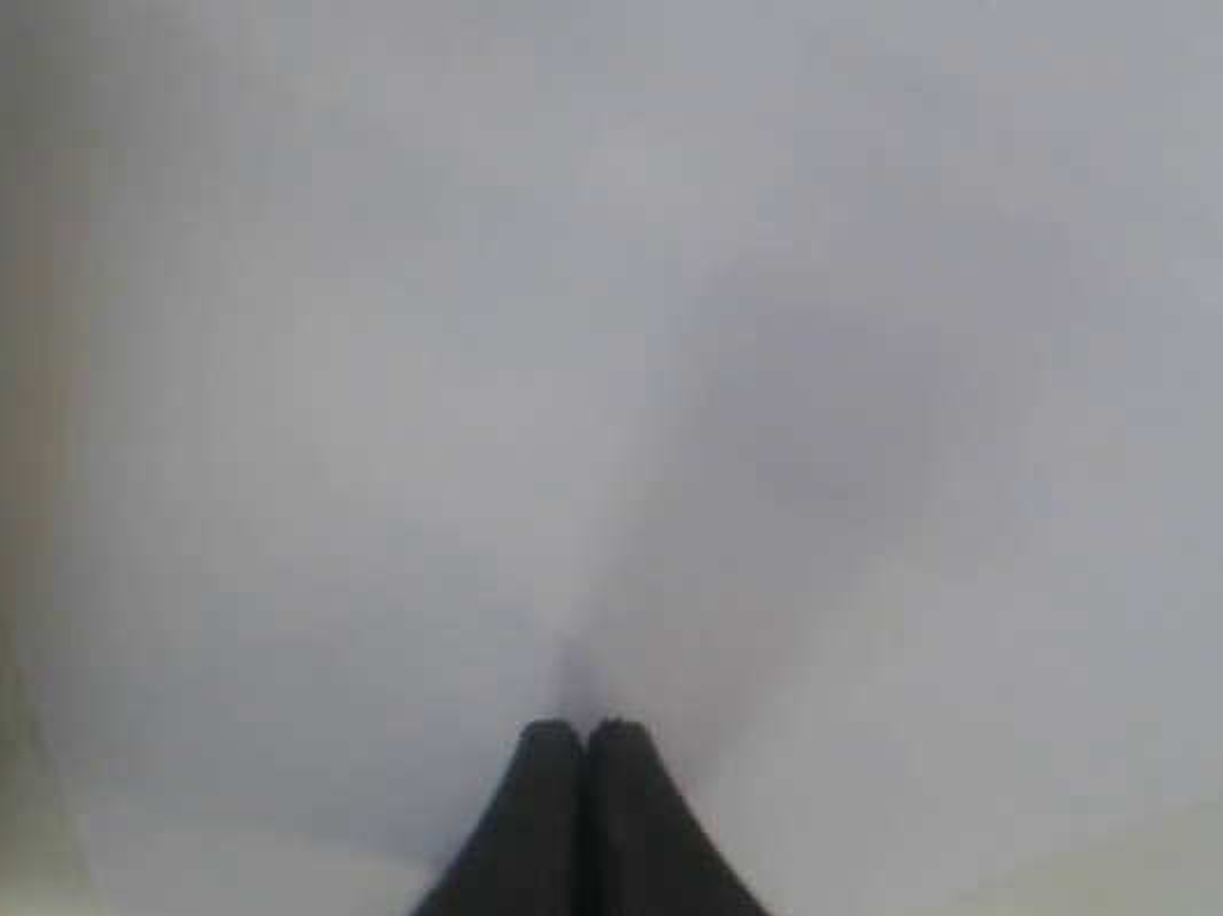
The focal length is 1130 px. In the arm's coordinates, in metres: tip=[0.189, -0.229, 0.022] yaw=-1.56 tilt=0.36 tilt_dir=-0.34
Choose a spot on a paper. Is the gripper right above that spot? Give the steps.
Paper: pixel (639, 348)
Spot straight below the gripper: (575, 795)
Gap right in the image: about 0.007 m
Gap up in the image: about 0.049 m
Image right, in the arm's axes = (cos(yaw), sin(yaw)) = (cos(-1.56), sin(-1.56)) = (0.011, -1.000)
Image up, in the arm's axes = (-sin(yaw), cos(yaw)) = (1.000, 0.011)
Move = gap right * image right + gap up * image up = 0.007 * (0.011, -1.000) + 0.049 * (1.000, 0.011) = (0.049, -0.006) m
Goal = tip + move = (0.189, -0.229) + (0.049, -0.006) = (0.238, -0.235) m
Distance to move = sqrt(0.049^2 + (-0.006)^2) = 0.049 m
Lined up (within 0.02 m)? 0.049 >= 0.02, so no
